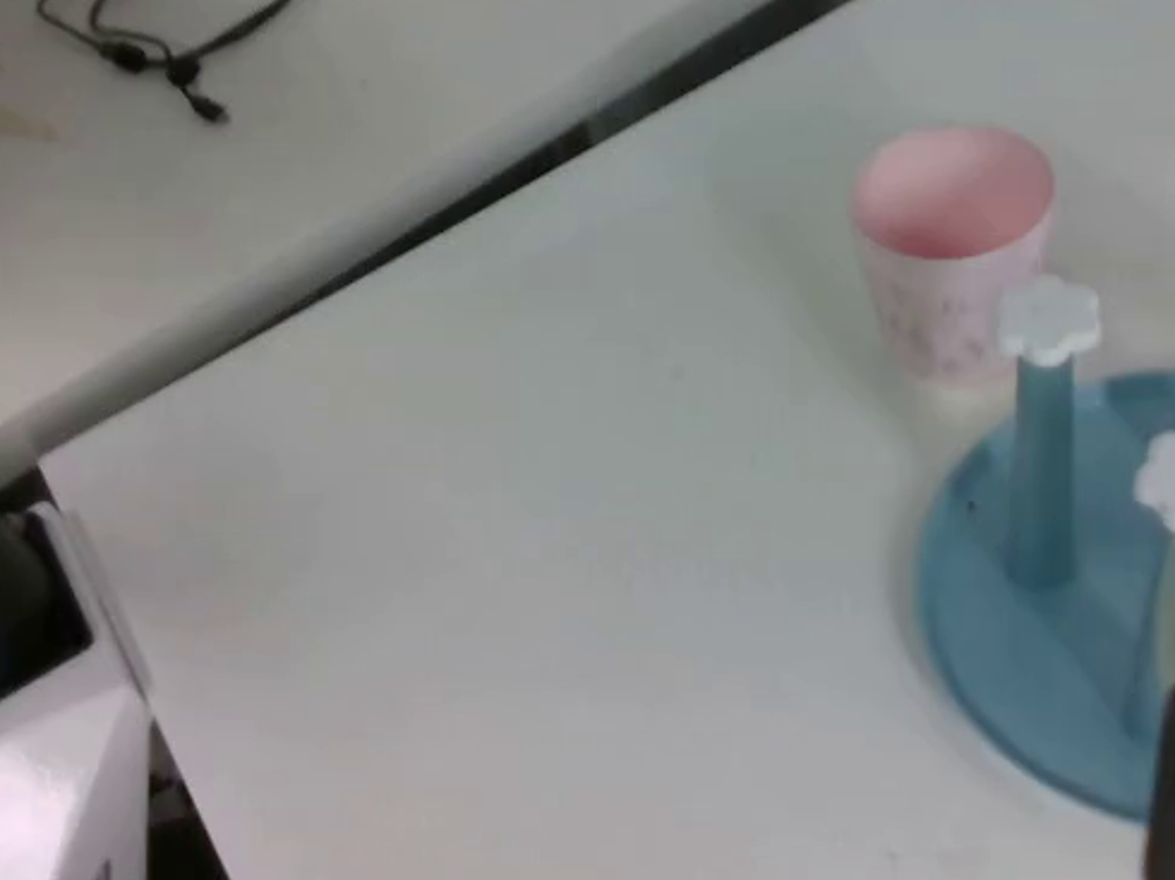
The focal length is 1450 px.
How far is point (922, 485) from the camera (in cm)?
56.3
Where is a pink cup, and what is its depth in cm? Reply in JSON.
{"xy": [955, 200], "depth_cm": 57.9}
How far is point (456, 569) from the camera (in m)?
0.58
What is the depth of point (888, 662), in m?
0.52
